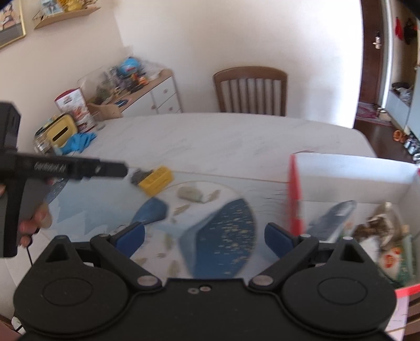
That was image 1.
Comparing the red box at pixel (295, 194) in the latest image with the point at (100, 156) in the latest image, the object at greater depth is the point at (100, 156) in the latest image.
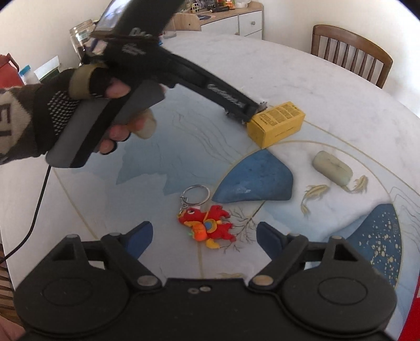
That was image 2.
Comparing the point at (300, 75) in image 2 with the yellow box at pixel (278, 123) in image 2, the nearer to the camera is the yellow box at pixel (278, 123) in image 2.
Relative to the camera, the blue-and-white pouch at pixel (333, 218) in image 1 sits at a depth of 242 millimetres.
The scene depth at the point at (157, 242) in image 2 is 182 millimetres.
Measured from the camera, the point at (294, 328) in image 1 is 35 millimetres away.
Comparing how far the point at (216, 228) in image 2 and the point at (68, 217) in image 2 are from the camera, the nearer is the point at (216, 228) in image 2.
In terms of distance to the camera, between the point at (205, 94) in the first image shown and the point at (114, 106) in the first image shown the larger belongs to the point at (205, 94) in the first image shown.
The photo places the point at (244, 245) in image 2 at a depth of 173 millimetres.
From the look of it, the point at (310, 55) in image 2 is 385 millimetres from the camera.
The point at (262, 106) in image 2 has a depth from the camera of 252 millimetres.
